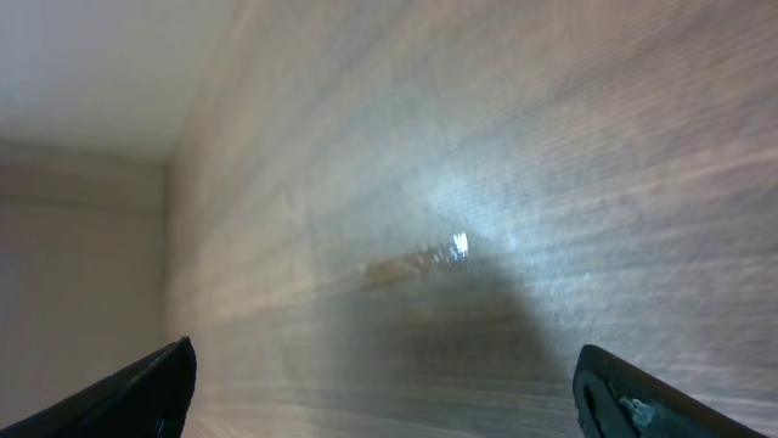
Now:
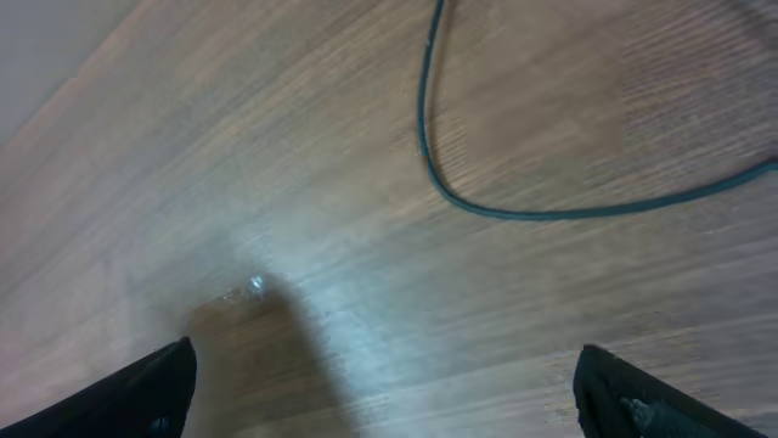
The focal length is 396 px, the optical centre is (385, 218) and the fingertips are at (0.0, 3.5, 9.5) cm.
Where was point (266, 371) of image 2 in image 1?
[473, 367]
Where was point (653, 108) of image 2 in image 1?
out of view
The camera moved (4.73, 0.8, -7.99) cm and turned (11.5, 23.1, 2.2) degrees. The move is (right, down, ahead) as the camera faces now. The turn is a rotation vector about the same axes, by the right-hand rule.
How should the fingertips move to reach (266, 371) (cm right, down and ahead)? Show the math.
Match in image 1: (473, 367)
Lens distortion: small
Without the rotation = (473, 367) rotated by (-11.5, -23.1, -2.2) degrees = (319, 464)
Parallax in y = 464 − 371 = 93 px
Pixels from centre = 464 − 218 = 246 px
Depth = (focal length × move down − pixels from centre × move ahead) ÷ parallax = (396 × 0.8 − 246 × (-7.99)) ÷ 93 = (316.8 − (-1965.54)) ÷ 93 = 2282.34 ÷ 93 = 24.5 cm
Right of the camera = (x − centre x) × depth ÷ focal length = (266 − 385) × 24.5 ÷ 396 = -7.4 cm
Down from the camera = (y − centre y) × depth ÷ focal length = (371 − 218) × 24.5 ÷ 396 = 9.5 cm
Offset = (right, down, depth) − fingertips = (-7.4, 9.5, 24.5) − (0.0, 3.5, 9.5) = (-7.4, 6.0, 15.0) cm
Is that point where the fingertips would close? no
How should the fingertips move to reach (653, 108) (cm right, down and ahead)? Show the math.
Match in image 1: out of view, so can't triangulate
Estimated depth ≈ 17.1 cm
Right of the camera = (x − centre x) × depth ÷ focal length = (653 − 385) × 17.1 ÷ 396 = 11.6 cm
Down from the camera = (y − centre y) × depth ÷ focal length = (108 − 218) × 17.1 ÷ 396 = -4.8 cm
Offset = (right, down, depth) − fingertips = (11.6, -4.8, 17.1) − (0.0, 3.5, 9.5) = (11.6, -8.3, 7.6) cm
Is that point where the fingertips would close? no
